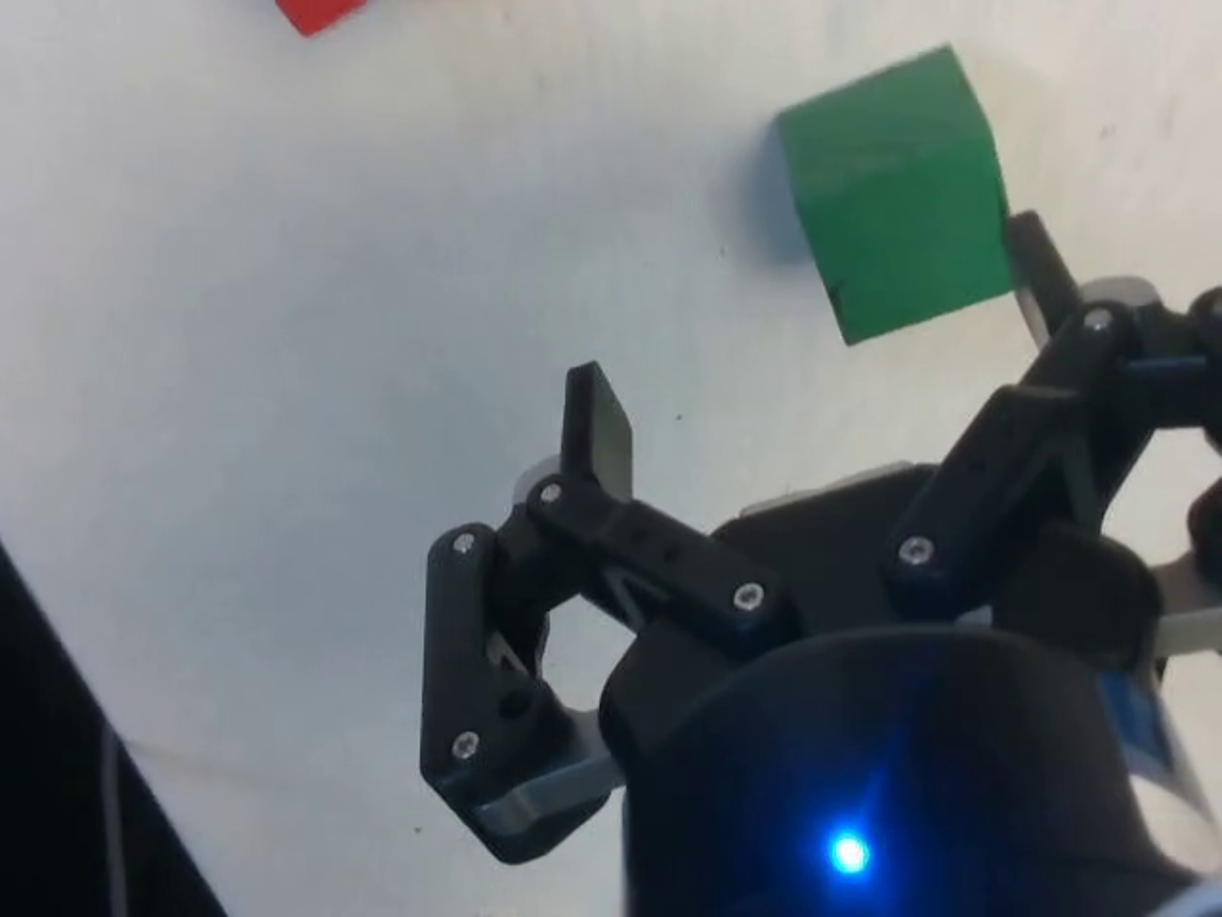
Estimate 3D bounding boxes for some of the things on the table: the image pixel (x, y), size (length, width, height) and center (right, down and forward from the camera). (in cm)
1. green cube: [898, 190]; [5.0, 4.8, 4.9]; [7.7, -7.2, 31.6] cm

